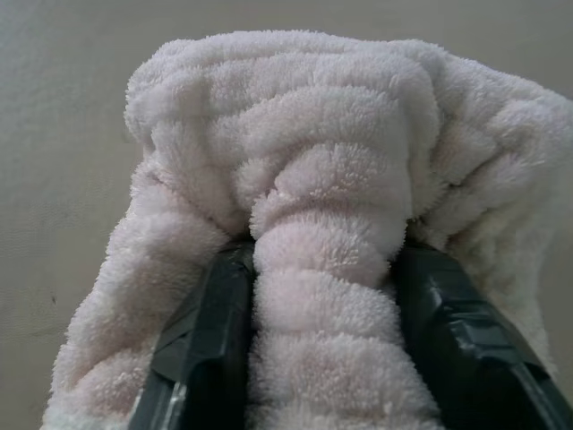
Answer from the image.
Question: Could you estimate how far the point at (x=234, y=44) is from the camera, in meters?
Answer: Around 0.080 m.

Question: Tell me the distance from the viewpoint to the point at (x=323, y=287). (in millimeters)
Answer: Roughly 62 mm from the viewpoint.

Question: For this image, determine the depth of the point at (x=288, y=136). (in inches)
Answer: Depth: 2.8 in.

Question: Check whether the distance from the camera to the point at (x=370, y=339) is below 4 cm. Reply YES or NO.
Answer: NO

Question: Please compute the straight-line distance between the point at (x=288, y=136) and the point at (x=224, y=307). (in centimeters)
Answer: 3.5 cm or so.

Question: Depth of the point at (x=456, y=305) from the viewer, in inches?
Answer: Somewhere near 2.4 in.

